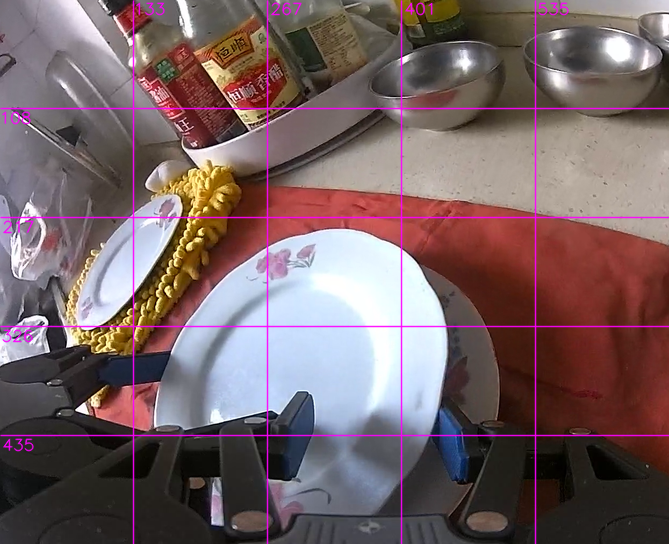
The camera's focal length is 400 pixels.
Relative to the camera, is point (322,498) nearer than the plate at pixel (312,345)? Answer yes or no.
Yes
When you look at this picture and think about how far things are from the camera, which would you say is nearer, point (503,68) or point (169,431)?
Point (169,431)
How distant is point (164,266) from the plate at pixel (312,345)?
0.225m
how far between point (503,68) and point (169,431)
0.322m
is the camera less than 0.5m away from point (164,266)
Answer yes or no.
Yes
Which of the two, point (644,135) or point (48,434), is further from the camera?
Point (644,135)
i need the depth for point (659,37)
0.223m
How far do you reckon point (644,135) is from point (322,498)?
0.315m
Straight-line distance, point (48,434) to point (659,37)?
0.500m
